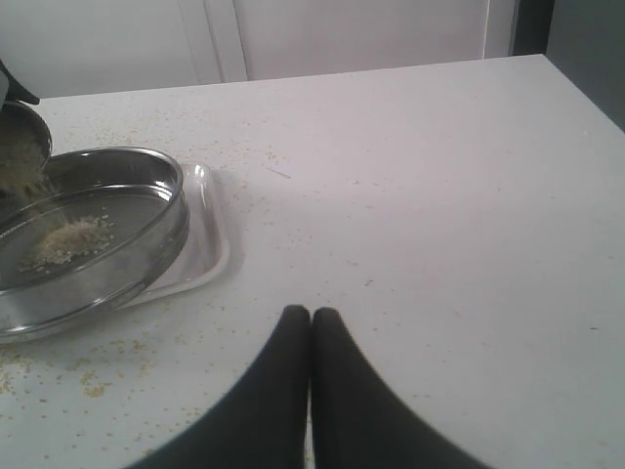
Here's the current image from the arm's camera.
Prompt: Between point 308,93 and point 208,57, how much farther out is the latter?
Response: About 37cm.

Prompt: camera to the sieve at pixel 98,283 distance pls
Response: About 32cm.

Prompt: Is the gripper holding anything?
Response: No, the dark gripper fingers at the bottom aren't holding anything.

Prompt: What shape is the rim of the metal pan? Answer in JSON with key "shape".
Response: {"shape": "round"}

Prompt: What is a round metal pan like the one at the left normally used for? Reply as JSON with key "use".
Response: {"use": "holding or cooking food"}

